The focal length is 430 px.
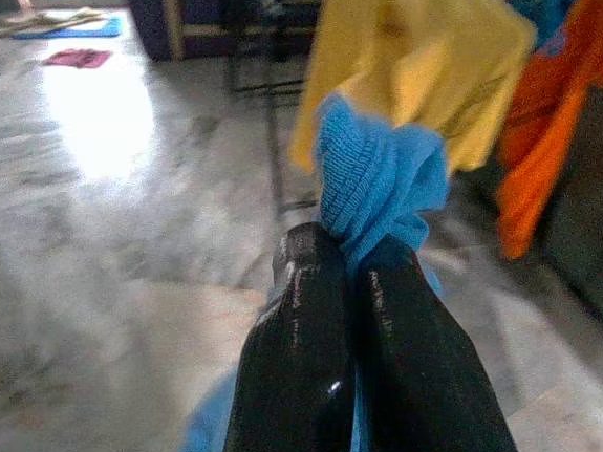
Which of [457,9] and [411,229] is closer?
[411,229]

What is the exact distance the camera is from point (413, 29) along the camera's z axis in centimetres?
61.8

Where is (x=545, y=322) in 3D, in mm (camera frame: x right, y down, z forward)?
(605, 239, 1042)

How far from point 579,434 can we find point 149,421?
85.4cm

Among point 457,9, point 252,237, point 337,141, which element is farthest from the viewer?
point 252,237

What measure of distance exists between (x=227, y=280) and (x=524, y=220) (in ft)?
2.36

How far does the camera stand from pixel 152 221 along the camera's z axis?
1.24 meters

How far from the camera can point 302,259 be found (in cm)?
7.5

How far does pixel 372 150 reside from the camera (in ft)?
0.26

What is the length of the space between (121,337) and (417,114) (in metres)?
0.77

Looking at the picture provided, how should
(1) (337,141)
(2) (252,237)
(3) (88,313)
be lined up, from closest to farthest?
(1) (337,141)
(3) (88,313)
(2) (252,237)

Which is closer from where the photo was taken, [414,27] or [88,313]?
[414,27]

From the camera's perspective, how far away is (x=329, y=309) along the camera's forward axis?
66 millimetres

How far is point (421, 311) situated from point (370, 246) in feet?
0.06

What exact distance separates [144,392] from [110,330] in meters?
0.17

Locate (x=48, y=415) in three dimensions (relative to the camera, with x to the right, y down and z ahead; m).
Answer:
(-0.490, 0.369, 0.849)

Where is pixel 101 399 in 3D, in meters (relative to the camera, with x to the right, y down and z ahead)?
(-0.398, 0.344, 0.866)

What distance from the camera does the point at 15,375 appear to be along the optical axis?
0.89m

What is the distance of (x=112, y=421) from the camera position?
2.772 ft

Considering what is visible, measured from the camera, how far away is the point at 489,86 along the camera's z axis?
583mm

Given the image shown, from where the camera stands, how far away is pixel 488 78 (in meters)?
0.57

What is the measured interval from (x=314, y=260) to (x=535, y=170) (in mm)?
949

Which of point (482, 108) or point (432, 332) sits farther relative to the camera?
point (482, 108)
